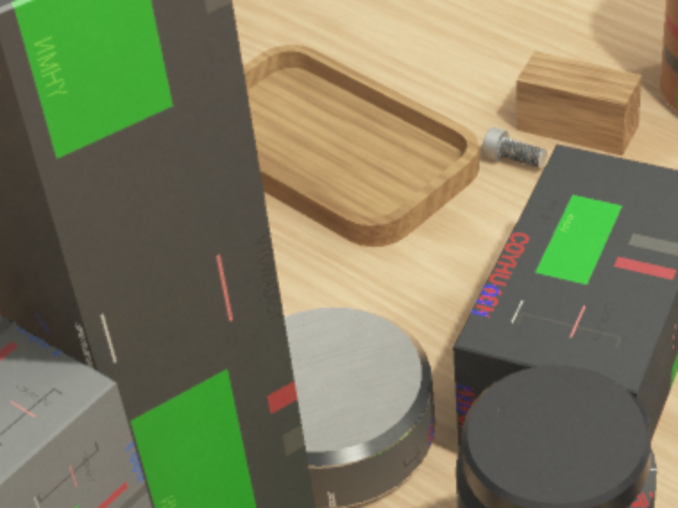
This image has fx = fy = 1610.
the bolt at (x=512, y=149) z-depth (millimeters): 771
depth to the can at (x=360, y=403) (millimeters): 632
point (x=204, y=492) vs the block at (x=578, y=102) farther: block at (x=578, y=102)
